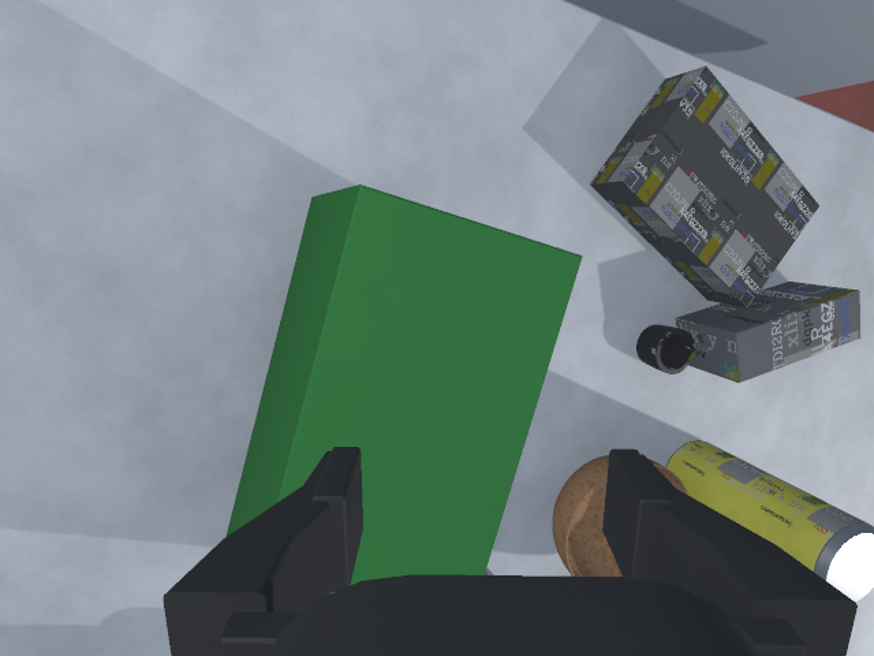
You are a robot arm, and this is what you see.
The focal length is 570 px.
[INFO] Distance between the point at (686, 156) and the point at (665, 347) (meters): 0.136
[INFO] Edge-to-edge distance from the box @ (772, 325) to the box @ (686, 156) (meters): 0.005
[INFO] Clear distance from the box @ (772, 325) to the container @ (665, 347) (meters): 0.004
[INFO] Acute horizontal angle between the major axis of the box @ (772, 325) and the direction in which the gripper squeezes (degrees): 13
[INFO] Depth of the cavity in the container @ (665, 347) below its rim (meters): 0.018
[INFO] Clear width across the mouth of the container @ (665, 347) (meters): 0.026
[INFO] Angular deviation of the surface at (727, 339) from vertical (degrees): 0
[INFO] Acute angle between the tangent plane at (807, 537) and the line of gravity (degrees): 0
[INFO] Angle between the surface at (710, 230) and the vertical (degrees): 90
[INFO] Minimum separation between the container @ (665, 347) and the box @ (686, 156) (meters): 0.035
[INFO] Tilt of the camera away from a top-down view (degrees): 21
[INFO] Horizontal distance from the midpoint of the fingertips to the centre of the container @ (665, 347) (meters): 0.226
